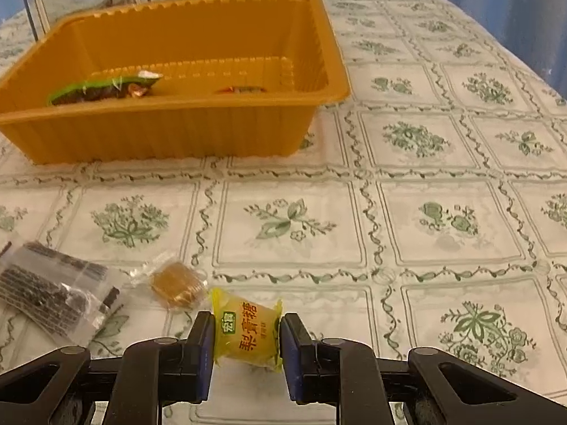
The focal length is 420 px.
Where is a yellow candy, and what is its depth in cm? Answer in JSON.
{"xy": [248, 330], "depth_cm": 13.6}
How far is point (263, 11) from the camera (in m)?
0.37
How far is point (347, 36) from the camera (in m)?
0.45
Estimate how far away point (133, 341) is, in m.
0.20
